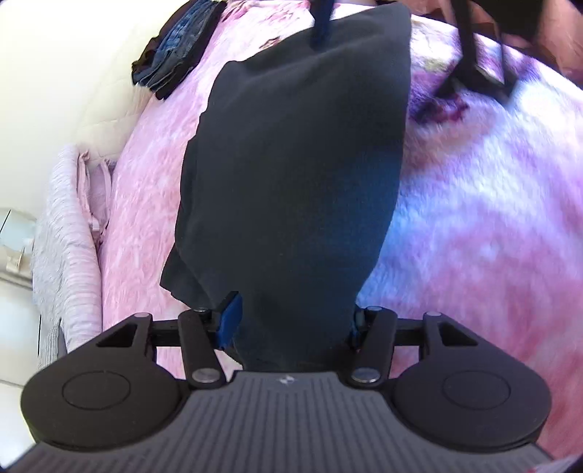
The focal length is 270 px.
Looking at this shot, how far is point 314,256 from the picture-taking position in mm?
144

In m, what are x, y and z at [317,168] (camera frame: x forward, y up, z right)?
(0.152, 0.040, 0.017)

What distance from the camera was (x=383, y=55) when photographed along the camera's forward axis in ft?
0.466

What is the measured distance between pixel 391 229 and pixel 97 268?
77.2cm

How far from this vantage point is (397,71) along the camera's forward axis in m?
0.135

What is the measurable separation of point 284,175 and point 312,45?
0.504 ft

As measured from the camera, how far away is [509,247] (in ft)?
0.306

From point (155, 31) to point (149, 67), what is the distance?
1.287ft

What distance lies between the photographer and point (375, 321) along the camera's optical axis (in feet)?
0.305

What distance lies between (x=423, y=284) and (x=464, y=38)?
0.507ft

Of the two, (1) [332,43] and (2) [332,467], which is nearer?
(2) [332,467]

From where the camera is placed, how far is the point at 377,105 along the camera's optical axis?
13.7cm

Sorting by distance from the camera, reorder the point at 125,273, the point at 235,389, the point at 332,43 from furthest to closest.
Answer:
the point at 125,273 > the point at 332,43 > the point at 235,389

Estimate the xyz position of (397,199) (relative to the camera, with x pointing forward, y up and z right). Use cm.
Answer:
(14.5, 2.2, 6.2)

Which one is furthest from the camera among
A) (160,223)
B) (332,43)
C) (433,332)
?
(160,223)

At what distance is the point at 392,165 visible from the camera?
136 millimetres

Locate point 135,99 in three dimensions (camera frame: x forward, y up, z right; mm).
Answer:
(856, 548, -604)

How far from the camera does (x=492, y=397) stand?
42mm

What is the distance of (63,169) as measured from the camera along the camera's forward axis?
0.724 meters

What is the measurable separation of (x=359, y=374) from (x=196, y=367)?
0.043 metres

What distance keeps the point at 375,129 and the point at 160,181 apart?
42.9 cm

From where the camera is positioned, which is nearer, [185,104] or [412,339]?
[412,339]

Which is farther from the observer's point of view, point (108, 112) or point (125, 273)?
point (108, 112)
